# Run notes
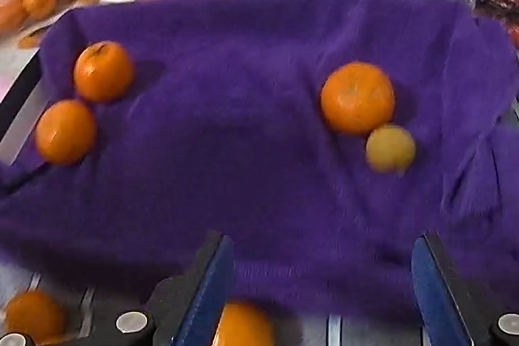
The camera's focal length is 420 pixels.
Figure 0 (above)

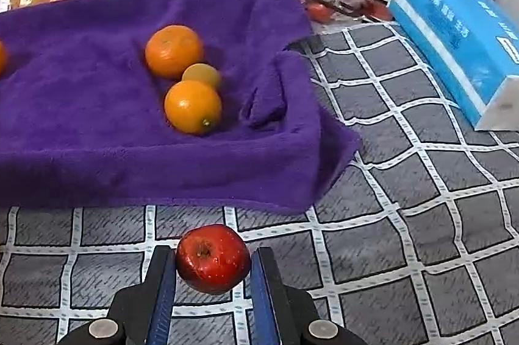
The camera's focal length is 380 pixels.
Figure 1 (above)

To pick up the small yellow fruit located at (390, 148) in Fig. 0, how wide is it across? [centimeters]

3 cm

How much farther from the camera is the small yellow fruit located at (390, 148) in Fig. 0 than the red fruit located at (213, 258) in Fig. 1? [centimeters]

11 cm

